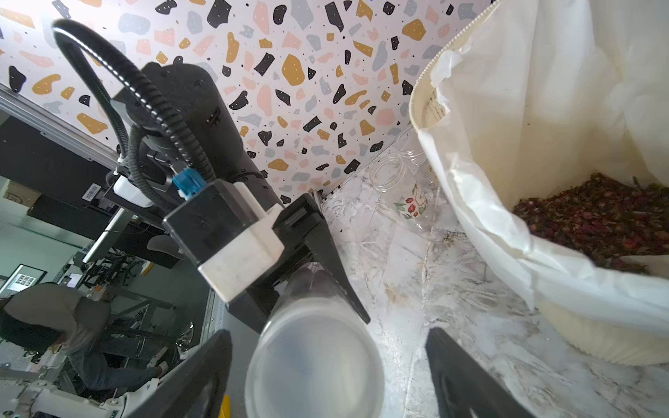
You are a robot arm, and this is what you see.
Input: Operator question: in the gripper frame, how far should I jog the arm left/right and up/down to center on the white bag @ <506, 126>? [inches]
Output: In the gripper frame, pointing the fingers straight at the white bag @ <506, 126> calls for a shift of 7.9in to the right and 1.8in up.
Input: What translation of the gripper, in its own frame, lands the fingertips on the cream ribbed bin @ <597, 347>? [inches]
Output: The gripper should go 10.9in to the right, 5.6in down and 3.8in forward.
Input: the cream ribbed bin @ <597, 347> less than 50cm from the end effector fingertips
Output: yes
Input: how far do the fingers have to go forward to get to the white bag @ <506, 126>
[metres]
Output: Something like 0.216m.
